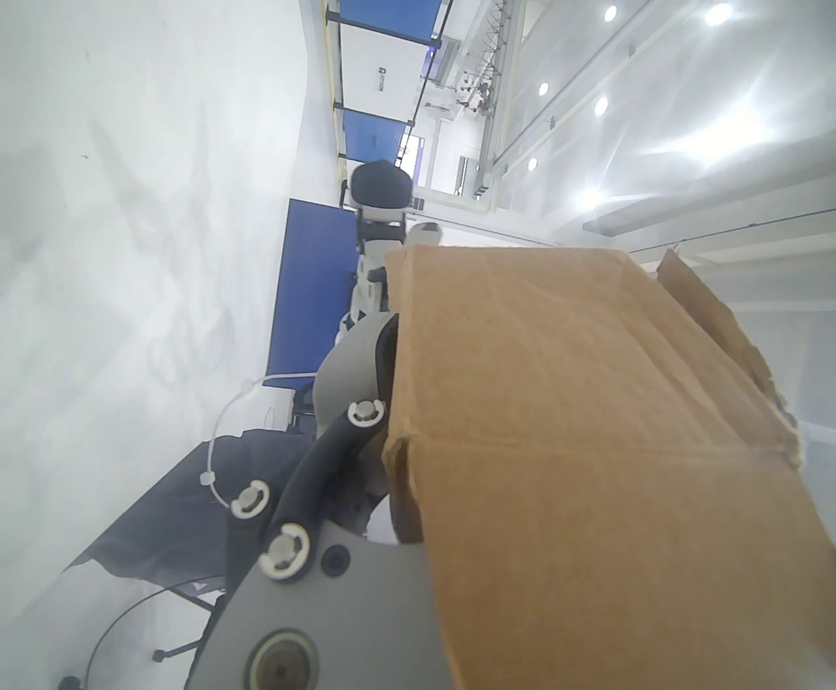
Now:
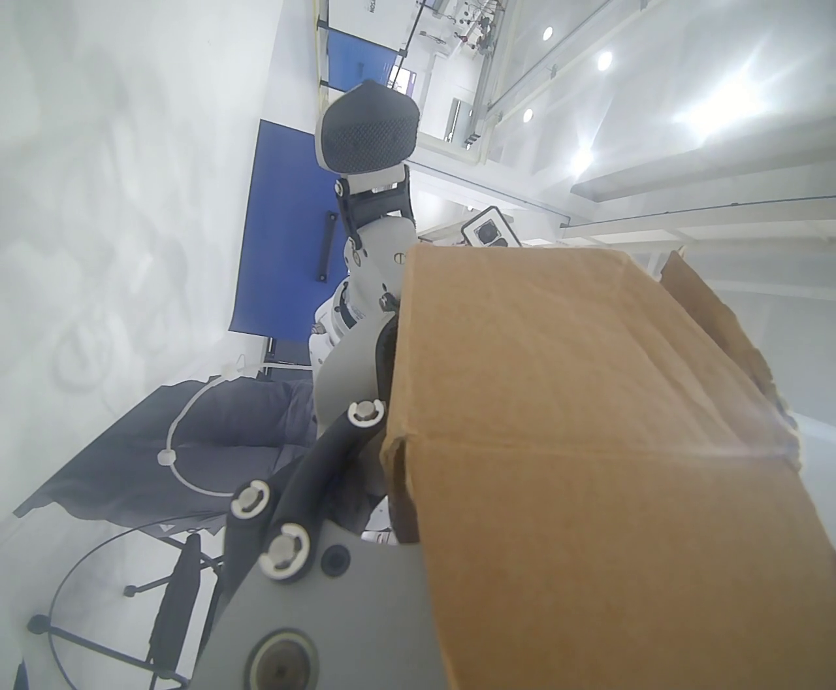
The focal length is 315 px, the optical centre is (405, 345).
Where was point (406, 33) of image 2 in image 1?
[413, 105]
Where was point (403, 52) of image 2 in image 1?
[411, 122]
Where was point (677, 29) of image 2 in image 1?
[668, 68]
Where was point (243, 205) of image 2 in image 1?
[275, 269]
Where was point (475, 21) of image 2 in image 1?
[475, 88]
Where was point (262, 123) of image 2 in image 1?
[292, 201]
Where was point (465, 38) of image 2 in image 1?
[466, 103]
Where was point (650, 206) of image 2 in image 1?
[666, 236]
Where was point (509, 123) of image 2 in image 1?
[515, 173]
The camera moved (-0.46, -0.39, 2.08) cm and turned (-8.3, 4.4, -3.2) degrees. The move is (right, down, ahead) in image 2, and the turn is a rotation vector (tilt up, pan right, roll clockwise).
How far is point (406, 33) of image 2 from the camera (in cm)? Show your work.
In image 1: (413, 105)
Lens distortion: too large to triangulate
Depth ≈ 351.8 cm
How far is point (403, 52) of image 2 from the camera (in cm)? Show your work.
In image 1: (411, 122)
Lens distortion: too large to triangulate
Depth ≈ 390.4 cm
